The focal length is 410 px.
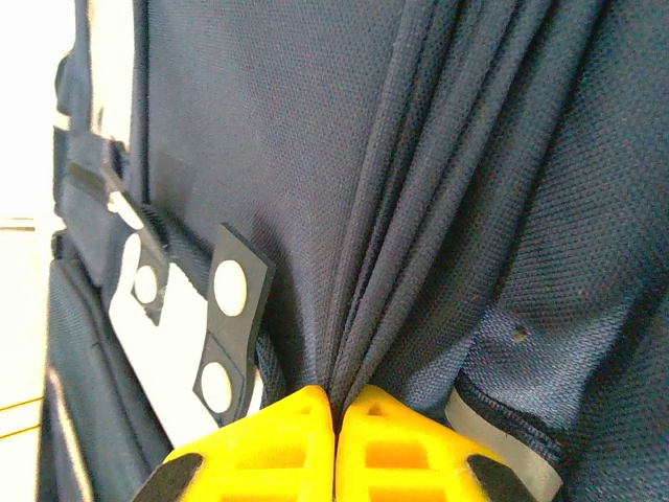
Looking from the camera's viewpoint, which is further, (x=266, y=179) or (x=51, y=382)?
(x=51, y=382)

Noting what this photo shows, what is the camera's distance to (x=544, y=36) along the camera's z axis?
62mm

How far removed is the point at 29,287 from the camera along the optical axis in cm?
59.9

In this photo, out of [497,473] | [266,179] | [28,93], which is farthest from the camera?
[28,93]

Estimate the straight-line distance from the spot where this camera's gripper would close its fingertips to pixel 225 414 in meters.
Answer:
0.035

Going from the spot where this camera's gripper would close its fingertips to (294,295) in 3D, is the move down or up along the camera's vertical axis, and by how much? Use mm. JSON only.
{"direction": "up", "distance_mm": 26}

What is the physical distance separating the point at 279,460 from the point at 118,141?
0.179 m

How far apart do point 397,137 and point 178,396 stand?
0.386ft

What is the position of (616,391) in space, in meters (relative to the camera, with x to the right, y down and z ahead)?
(0.046, 0.022, 0.067)

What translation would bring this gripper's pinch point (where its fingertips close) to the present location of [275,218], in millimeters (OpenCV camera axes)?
(-16, -45, 12)

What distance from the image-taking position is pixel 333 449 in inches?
2.64

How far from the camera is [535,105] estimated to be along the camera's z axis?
63mm

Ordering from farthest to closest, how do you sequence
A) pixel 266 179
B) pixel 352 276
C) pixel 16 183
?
1. pixel 16 183
2. pixel 266 179
3. pixel 352 276

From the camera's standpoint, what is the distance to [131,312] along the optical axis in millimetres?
172

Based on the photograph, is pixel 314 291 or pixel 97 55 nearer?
pixel 314 291

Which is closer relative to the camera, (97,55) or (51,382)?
(97,55)

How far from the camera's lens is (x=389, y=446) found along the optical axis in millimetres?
71

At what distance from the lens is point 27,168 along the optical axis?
474mm

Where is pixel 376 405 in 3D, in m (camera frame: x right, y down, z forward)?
(0.008, 0.030, 0.081)

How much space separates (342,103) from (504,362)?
6.0cm

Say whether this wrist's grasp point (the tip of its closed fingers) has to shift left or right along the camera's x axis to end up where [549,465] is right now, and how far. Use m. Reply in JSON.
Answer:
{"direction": "right", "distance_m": 0.038}

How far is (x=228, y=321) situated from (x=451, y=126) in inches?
2.79

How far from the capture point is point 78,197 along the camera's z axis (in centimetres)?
23.0

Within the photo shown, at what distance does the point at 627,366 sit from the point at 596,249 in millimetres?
20

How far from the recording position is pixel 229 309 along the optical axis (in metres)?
0.104

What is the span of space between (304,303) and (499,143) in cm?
5.5

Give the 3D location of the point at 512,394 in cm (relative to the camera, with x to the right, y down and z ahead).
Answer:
(3.3, 2.6, 7.5)
